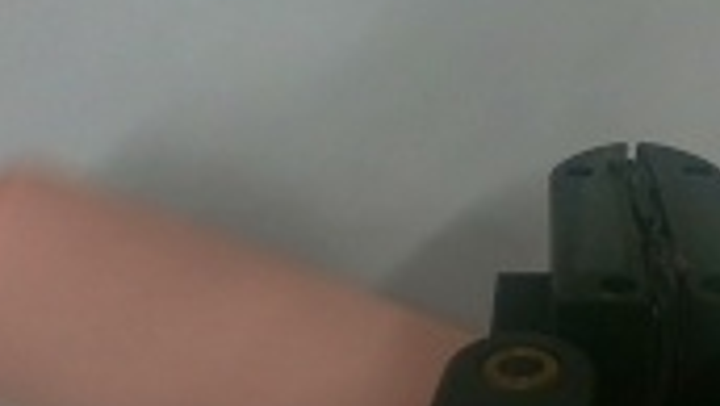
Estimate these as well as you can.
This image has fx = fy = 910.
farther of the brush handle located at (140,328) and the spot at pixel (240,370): the brush handle located at (140,328)
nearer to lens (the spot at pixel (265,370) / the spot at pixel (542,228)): the spot at pixel (265,370)
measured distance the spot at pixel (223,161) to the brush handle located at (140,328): 3 cm
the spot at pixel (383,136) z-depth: 14 cm
